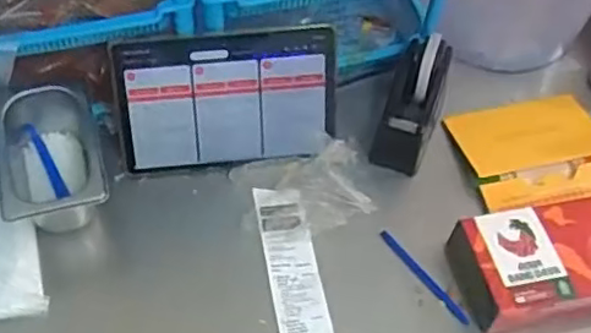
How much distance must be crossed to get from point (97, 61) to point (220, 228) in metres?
0.262

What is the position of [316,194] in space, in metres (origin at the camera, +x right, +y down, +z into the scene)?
(0.023, 0.031, 0.794)

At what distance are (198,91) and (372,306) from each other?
0.304 meters

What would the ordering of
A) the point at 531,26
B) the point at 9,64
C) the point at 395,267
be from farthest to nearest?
the point at 531,26
the point at 395,267
the point at 9,64

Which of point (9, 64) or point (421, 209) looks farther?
point (421, 209)

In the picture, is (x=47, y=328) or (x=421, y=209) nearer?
(x=47, y=328)

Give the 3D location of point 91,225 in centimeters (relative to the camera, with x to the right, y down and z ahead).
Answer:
(-23.8, 6.9, 80.3)

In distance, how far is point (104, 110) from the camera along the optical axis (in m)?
0.838

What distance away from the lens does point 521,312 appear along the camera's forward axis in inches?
28.06

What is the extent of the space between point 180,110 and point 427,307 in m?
0.347

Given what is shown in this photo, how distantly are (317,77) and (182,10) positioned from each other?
16.9cm

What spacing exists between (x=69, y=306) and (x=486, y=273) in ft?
1.438

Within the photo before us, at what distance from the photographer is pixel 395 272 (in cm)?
79.2

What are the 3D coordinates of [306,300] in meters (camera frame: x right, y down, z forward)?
(0.011, 0.143, 0.754)

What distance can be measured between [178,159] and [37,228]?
0.179 meters

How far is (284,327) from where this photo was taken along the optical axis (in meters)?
0.735

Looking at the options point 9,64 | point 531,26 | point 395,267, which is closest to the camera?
point 9,64

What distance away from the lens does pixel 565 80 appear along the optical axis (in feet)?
3.409

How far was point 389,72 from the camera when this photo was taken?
89.0 centimetres

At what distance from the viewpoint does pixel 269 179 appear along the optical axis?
82.5 cm

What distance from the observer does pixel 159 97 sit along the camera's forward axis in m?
0.785

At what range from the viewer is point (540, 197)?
831mm
